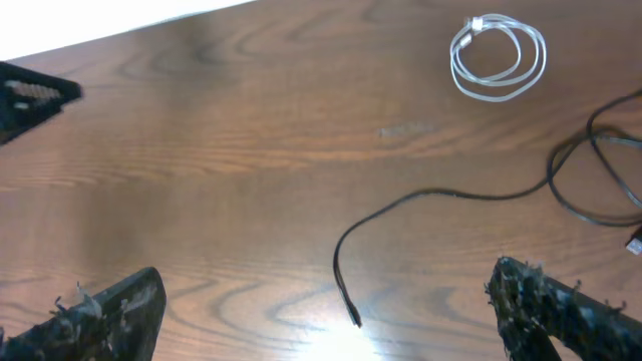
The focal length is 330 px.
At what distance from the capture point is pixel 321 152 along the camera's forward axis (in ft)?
1.703

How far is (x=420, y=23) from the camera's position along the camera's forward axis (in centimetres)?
52.2

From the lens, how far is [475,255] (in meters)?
0.423

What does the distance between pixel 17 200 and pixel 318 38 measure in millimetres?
726

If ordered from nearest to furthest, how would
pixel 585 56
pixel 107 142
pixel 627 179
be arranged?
pixel 627 179
pixel 585 56
pixel 107 142

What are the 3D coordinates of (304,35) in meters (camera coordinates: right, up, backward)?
(-0.024, 0.257, -0.581)

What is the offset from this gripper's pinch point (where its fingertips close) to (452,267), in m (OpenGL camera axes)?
(0.178, -0.081, -0.333)

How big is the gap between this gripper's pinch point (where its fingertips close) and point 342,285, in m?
0.388

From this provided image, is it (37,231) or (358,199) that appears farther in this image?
(37,231)

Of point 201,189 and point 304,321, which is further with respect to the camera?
point 201,189

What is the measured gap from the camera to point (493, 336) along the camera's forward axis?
39.7cm

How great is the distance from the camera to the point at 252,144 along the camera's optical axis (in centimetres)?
56.0

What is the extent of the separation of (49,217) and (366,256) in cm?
65.0

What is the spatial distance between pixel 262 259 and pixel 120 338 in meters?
0.436

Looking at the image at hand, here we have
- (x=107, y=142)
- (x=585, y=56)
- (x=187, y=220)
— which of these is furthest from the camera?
(x=107, y=142)

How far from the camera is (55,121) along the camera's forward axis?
0.722 metres

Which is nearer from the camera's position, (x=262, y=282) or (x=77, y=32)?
(x=262, y=282)

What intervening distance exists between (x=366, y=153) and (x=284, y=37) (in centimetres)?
27.5

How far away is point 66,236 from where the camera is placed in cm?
63.5

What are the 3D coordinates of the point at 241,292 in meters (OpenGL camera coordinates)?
(-0.119, -0.176, -0.505)

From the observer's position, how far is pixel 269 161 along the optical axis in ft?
1.780

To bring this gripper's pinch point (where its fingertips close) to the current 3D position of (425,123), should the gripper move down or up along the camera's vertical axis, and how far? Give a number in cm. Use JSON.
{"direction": "up", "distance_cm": 11.7}

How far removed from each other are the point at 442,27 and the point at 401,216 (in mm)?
305

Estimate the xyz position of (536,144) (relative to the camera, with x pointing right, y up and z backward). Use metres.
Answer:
(0.292, 0.046, -0.432)

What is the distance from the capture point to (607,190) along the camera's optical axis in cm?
39.8

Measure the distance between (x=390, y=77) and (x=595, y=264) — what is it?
0.364m

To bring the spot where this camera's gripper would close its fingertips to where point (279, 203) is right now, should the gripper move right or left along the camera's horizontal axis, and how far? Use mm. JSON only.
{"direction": "left", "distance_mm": 61}
